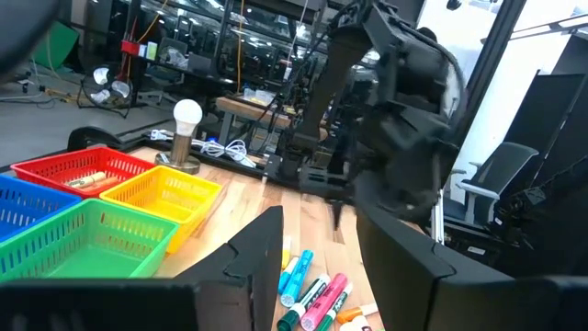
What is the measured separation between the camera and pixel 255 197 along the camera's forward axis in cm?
64.2

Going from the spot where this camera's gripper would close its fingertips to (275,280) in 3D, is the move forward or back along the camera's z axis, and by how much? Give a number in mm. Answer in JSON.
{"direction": "back", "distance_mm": 23}

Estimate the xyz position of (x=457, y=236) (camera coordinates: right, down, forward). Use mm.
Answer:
(418, 178, 769)

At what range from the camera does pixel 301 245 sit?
507 mm

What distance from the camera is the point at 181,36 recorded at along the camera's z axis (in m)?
3.747

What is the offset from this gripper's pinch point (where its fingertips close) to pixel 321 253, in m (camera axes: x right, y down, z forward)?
(0.032, 0.124, 0.392)

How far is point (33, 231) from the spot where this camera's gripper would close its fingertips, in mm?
310

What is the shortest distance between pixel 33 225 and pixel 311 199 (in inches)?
21.14

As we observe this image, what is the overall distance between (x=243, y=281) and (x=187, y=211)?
0.481 m

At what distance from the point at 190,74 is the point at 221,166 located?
3489mm

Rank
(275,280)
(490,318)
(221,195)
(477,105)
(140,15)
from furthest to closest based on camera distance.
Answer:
(140,15) → (477,105) → (221,195) → (275,280) → (490,318)

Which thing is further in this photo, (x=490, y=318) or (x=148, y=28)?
(x=148, y=28)

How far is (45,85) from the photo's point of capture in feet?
12.070

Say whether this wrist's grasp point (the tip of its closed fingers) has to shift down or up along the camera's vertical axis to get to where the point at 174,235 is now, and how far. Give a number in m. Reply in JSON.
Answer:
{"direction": "down", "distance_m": 0.062}

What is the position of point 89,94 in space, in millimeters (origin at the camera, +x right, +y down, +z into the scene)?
(-2602, -931, 3706)

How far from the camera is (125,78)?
3839 millimetres

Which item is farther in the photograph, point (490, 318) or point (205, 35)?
point (205, 35)

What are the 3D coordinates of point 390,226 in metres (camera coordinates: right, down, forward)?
(0.027, 0.017, 0.085)

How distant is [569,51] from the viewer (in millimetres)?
3235

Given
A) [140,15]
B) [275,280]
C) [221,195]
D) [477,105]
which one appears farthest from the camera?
[140,15]

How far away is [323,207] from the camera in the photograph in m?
0.702

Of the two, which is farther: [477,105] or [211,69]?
[211,69]

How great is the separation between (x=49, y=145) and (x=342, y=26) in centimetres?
300.3

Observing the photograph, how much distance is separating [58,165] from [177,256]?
9.18 inches

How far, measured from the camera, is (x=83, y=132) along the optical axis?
1.979ft

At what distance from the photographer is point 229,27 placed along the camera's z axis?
3.805 metres

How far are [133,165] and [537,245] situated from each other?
3.071ft
